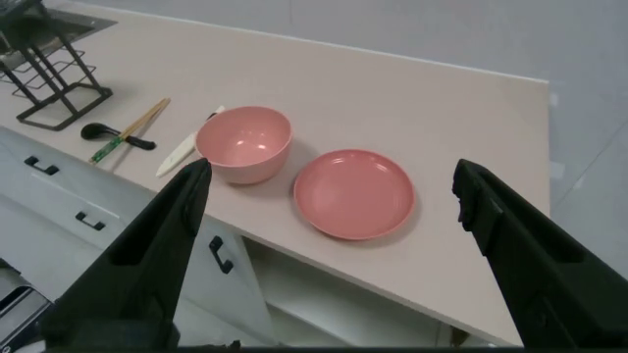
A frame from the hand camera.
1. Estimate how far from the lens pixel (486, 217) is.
Its depth is about 10.3 cm.
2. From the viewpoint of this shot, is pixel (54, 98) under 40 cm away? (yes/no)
No.
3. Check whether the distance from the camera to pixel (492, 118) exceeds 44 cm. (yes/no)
Yes.
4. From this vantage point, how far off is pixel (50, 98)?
Somewhere near 70.9 cm.
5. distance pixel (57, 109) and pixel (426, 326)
The distance is about 93.1 cm.
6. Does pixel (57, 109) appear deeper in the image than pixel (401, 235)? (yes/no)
Yes.
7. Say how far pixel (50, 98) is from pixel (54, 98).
Best guess: 0.7 cm.
